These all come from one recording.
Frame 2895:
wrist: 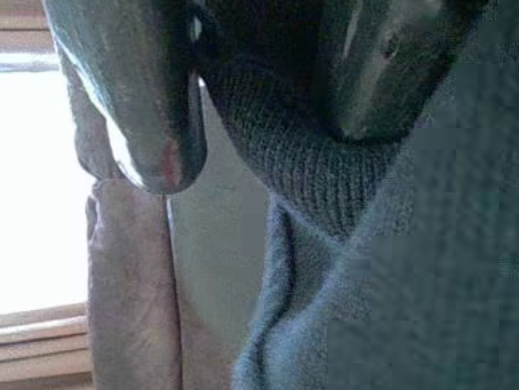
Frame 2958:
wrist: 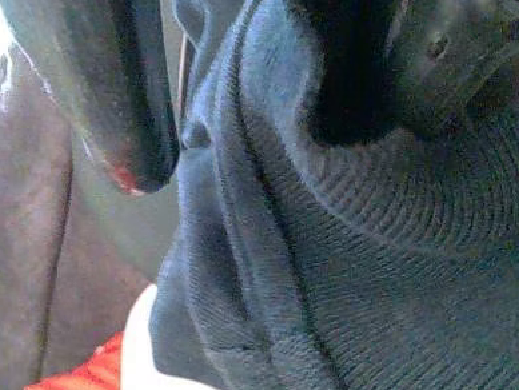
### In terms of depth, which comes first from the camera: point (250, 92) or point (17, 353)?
That's point (250, 92).

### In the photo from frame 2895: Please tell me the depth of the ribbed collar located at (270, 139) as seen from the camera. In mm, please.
Estimated at 76 mm.

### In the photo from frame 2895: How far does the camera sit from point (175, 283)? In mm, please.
Maybe 887 mm.

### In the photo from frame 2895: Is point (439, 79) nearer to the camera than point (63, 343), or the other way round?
Point (439, 79) sits closer.

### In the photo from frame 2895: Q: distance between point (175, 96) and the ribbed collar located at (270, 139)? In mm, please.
Best guess: 15 mm.

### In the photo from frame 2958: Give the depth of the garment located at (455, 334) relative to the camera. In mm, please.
Roughly 66 mm from the viewpoint.

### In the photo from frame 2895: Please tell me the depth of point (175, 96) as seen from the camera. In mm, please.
That's 70 mm.

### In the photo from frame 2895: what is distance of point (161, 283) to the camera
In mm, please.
That's 872 mm.

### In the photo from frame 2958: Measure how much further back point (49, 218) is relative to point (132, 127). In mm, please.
Close to 760 mm.

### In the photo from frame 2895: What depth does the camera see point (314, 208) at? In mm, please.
Looks like 74 mm.

